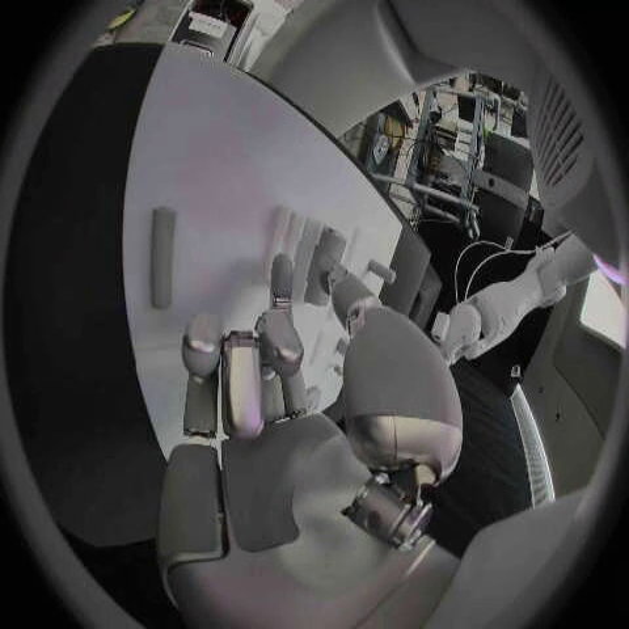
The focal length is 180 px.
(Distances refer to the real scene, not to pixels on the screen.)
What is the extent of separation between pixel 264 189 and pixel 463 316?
17.20 inches

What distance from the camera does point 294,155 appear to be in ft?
0.403

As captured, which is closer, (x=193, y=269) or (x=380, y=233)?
(x=193, y=269)

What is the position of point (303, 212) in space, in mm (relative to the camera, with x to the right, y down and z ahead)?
(-6, -74, 153)

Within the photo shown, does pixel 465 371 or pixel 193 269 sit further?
pixel 465 371

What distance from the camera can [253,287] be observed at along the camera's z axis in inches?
5.95

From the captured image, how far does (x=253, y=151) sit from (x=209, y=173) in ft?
0.114

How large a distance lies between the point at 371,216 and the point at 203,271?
21.5 centimetres

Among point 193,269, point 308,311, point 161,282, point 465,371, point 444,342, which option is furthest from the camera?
point 465,371

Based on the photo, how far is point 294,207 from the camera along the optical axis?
14.5cm

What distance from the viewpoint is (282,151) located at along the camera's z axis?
11.6 centimetres

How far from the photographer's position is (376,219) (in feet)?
0.774

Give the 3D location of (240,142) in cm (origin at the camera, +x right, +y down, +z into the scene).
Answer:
(-4.8, -9.4, 9.4)

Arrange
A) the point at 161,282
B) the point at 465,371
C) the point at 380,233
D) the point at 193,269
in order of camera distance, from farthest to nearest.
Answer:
the point at 465,371 > the point at 380,233 > the point at 193,269 > the point at 161,282

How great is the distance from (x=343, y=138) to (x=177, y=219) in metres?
1.297

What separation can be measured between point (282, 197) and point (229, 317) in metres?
0.094

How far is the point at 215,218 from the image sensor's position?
0.348ft

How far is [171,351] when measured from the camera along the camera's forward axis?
0.117 m

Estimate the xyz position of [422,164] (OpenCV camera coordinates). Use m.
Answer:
(0.718, -0.760, 0.833)

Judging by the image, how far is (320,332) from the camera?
25.2 cm

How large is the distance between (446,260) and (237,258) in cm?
355.4

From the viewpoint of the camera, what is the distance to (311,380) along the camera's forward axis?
29.6cm

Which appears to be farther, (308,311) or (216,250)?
(308,311)
